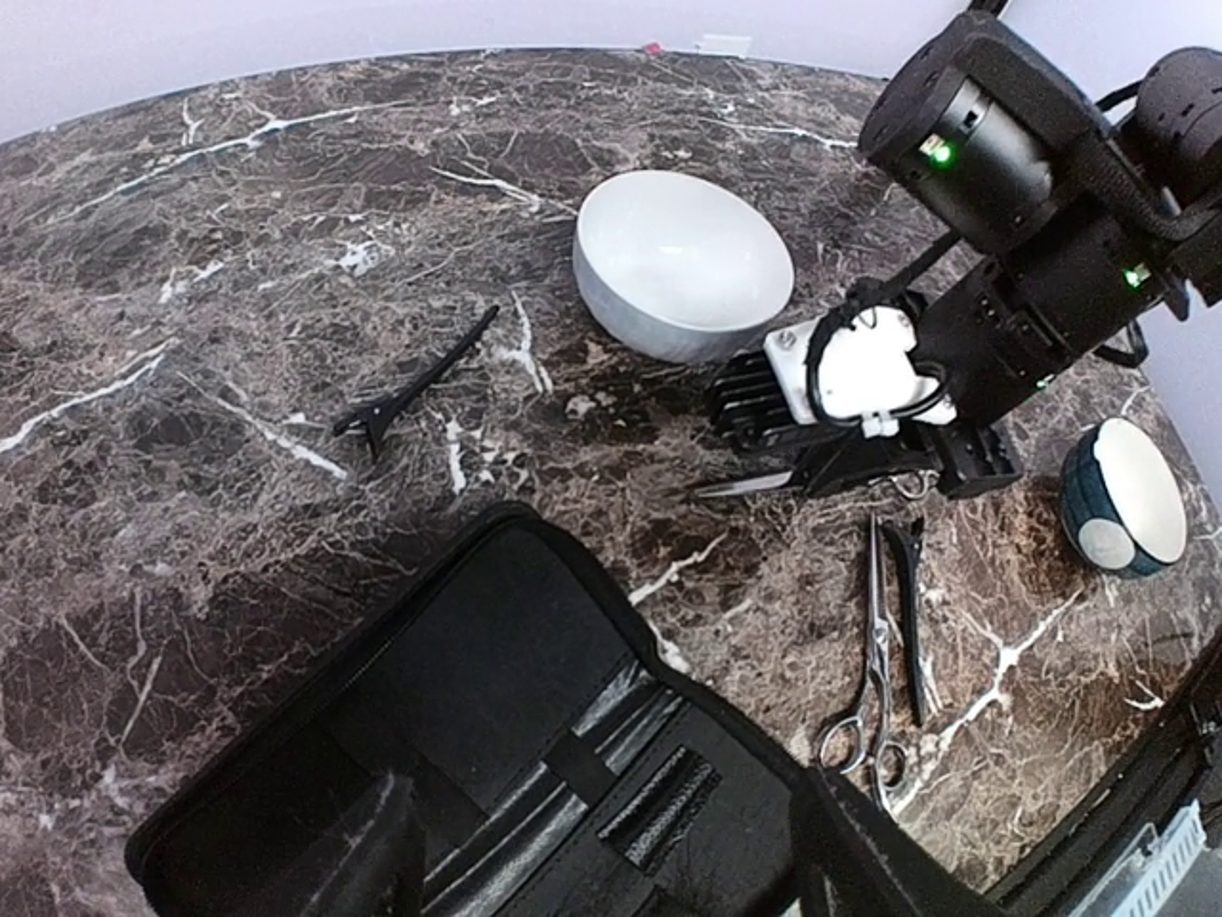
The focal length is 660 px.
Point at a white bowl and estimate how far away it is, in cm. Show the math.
Location: (680, 268)
Edge pixels: (579, 219), (774, 316)
Span in the image = sqrt((774 - 579)**2 + (316 - 219)**2) = 218 px
Physical span ~ 10.9 cm
Distance from the camera = focal length * physical span / span in the image = 660 * 10.9 / 218 = 33.0 cm
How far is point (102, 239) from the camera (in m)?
0.323
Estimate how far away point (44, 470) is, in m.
0.254
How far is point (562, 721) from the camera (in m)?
0.253
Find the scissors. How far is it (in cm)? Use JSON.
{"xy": [884, 753], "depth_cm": 28.4}
